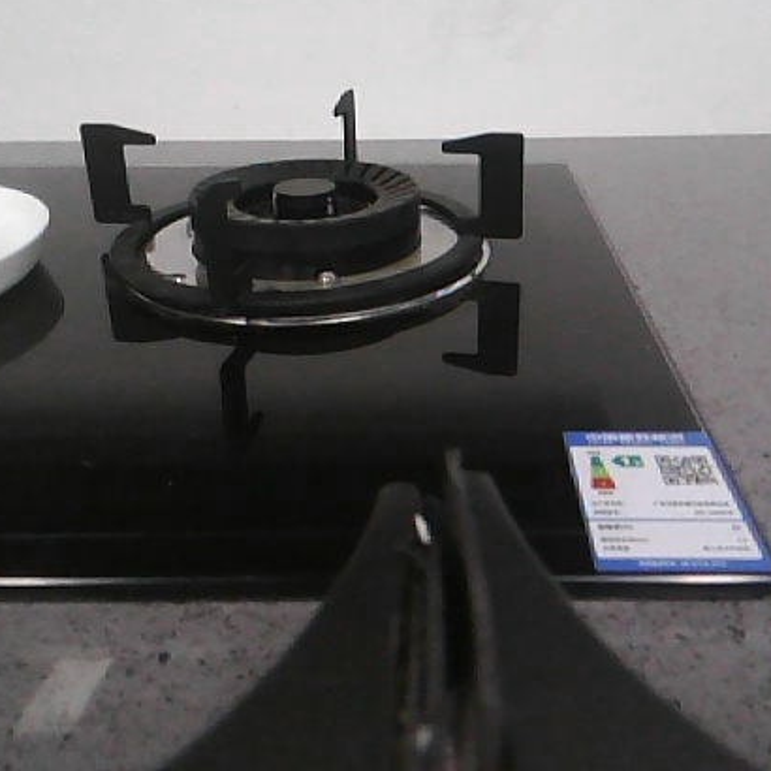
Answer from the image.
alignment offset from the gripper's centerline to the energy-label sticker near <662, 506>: right 6.5 cm, down 7.8 cm
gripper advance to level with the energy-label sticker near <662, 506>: 13.1 cm
